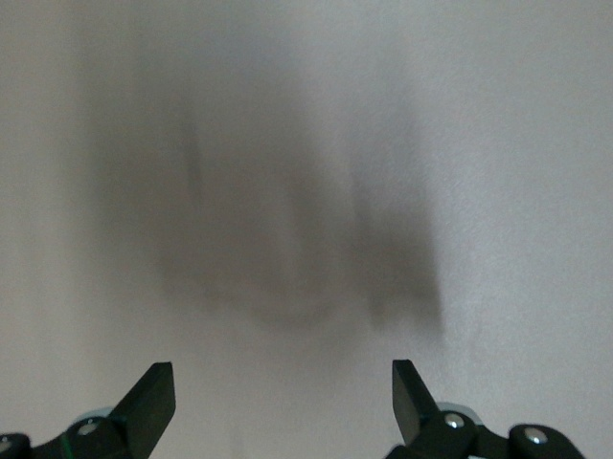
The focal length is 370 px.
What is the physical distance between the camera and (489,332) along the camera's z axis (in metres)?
0.185

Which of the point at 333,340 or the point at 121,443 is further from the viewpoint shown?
the point at 333,340

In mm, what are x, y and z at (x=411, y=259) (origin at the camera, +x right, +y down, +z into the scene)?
(53, 15, 192)

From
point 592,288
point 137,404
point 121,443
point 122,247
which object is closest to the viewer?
point 121,443

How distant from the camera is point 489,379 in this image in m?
0.186

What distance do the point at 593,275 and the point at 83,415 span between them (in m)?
0.298

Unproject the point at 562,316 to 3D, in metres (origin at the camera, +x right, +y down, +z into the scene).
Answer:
(0.124, 0.042, 0.179)

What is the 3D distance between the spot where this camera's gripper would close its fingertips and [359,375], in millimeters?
54

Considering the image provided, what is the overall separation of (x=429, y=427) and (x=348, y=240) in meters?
0.109

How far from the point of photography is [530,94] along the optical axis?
0.587 ft

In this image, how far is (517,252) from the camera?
182 millimetres

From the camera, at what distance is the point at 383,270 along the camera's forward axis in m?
0.195

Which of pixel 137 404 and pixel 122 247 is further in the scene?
pixel 122 247

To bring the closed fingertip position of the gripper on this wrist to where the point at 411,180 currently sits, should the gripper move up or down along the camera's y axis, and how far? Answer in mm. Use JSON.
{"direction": "up", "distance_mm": 86}

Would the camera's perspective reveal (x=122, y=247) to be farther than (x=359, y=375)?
Yes

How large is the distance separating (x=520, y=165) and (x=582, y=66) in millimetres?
53

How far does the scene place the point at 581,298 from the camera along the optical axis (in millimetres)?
177

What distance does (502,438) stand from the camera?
0.104 meters

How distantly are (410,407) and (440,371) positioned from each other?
0.078 m

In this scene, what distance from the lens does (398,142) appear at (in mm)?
192

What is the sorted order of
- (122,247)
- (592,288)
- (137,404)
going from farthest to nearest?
(122,247), (592,288), (137,404)

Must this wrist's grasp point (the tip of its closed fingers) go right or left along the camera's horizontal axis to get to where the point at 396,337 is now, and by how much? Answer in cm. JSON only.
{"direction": "right", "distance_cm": 5.7}

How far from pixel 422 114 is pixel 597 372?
5.97 inches

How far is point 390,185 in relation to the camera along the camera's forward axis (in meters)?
0.193

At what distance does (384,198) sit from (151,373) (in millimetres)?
133

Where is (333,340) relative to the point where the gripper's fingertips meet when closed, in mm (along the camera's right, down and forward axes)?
(24, 0, 37)

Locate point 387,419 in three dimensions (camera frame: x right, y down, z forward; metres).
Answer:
(0.041, 0.099, 0.194)
